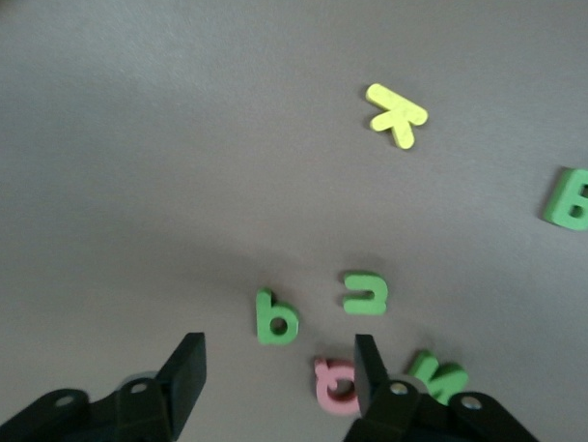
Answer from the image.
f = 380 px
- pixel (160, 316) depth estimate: 23 centimetres.
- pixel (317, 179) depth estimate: 21 centimetres.
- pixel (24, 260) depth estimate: 22 centimetres.
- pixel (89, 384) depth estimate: 24 centimetres.
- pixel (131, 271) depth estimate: 22 centimetres.
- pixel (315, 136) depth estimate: 20 centimetres.
